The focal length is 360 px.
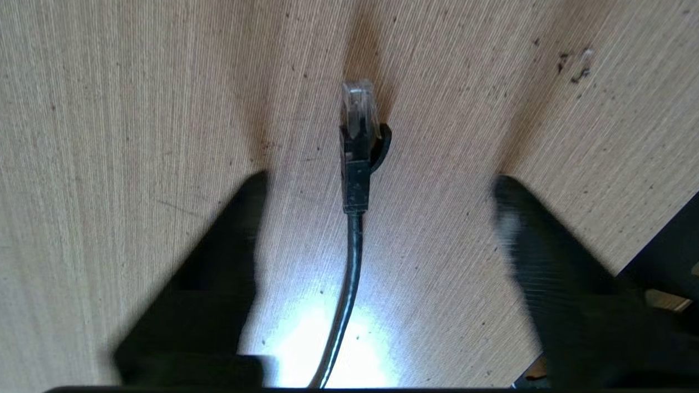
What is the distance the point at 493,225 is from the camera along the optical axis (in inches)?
5.32

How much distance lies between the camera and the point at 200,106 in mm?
118

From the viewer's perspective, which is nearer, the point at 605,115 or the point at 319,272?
the point at 605,115

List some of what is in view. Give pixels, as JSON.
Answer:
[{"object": "ethernet cable", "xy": [350, 245]}]

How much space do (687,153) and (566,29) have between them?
64 mm

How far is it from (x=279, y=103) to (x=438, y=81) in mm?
49

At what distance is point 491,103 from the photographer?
110 millimetres

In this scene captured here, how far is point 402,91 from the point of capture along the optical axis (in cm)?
10.9

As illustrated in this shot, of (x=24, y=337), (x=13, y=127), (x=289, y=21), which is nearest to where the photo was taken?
(x=289, y=21)

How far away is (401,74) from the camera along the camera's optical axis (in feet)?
0.349

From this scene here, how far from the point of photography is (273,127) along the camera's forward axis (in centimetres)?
11.9

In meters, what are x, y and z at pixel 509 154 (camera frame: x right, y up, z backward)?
(0.053, 0.014, -0.119)

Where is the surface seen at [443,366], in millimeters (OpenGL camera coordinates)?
(48, -88, -185)

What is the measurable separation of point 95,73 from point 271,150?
0.193ft

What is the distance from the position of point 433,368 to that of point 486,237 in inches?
3.47

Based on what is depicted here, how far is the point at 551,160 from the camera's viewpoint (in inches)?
4.71

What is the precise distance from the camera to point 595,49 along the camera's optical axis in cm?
10.1

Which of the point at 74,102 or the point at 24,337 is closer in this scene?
the point at 74,102
